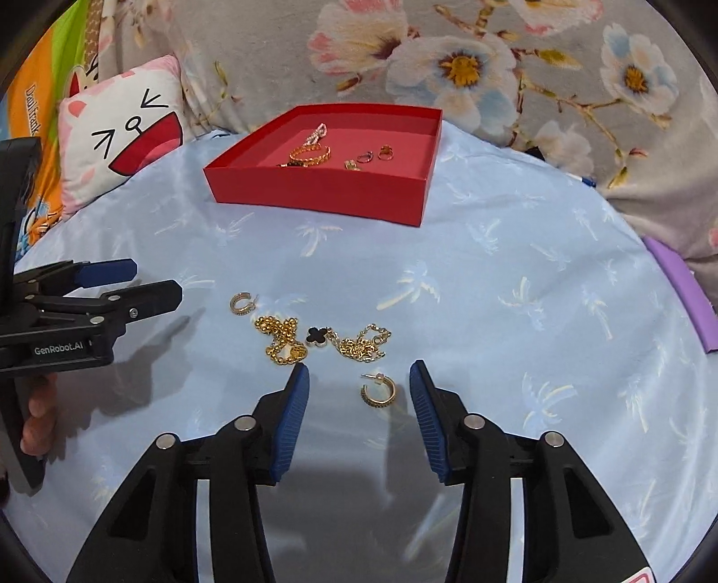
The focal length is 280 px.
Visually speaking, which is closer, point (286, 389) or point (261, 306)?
point (286, 389)

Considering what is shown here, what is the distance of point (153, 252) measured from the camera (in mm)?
221

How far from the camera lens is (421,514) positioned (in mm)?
95

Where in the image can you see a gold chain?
(283,341)

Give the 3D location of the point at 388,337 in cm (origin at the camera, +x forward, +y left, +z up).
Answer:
(16.3, -1.7, -2.1)

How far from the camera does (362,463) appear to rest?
113 mm

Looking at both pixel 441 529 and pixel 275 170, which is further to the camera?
pixel 275 170

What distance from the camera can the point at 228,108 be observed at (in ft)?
1.518

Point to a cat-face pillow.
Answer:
(121, 130)

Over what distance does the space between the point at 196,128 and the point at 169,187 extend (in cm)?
34.4

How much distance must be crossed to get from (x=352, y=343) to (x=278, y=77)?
1.756 ft

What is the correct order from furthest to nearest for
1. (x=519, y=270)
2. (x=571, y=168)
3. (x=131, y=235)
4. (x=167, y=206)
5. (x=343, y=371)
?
(x=571, y=168), (x=167, y=206), (x=131, y=235), (x=519, y=270), (x=343, y=371)

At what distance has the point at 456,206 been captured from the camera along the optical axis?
267mm

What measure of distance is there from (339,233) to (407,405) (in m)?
0.156

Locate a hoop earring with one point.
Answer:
(242,303)

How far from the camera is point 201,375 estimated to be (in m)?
0.140

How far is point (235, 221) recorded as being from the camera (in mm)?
253

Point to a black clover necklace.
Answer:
(320, 337)

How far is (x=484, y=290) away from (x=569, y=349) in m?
0.080

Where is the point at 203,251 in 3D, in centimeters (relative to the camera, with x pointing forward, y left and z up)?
(21.9, 14.1, 4.5)

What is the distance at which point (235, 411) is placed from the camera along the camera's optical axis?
12.7cm
